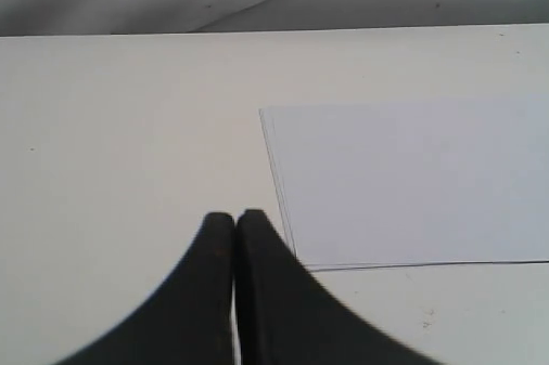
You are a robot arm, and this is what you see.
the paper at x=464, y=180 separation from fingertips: 36.1 centimeters.
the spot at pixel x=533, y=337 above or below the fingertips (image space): Below.
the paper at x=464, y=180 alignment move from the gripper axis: 18.5 centimeters to the right, 11.7 centimeters down.
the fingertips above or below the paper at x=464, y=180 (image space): Below.
